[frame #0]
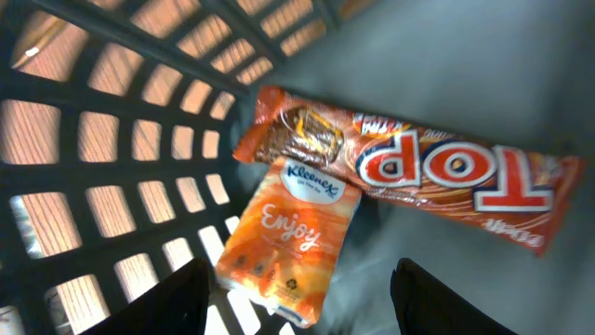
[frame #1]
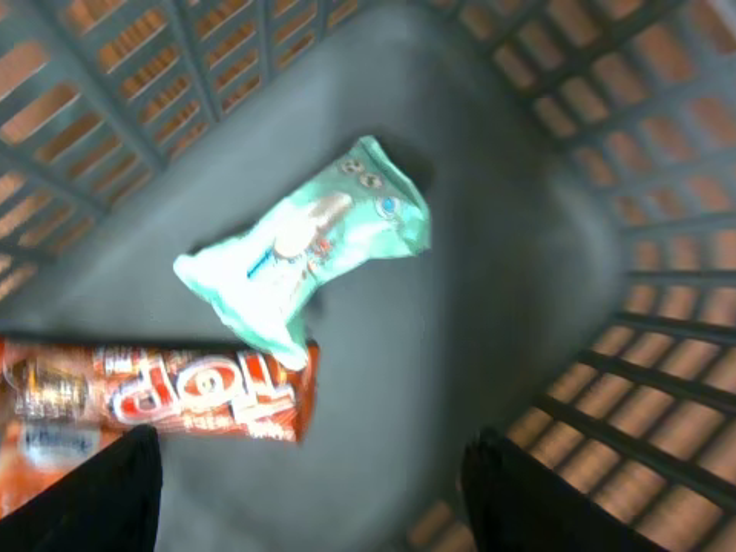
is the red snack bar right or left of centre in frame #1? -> Left
